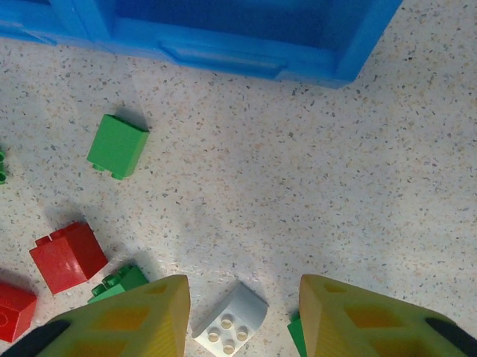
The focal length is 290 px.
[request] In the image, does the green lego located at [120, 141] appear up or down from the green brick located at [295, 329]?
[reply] up
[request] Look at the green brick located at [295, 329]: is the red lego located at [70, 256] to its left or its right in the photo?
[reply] left
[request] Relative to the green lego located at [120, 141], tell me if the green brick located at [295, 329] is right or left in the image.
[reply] right
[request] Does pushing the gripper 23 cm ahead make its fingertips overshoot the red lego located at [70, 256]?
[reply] yep
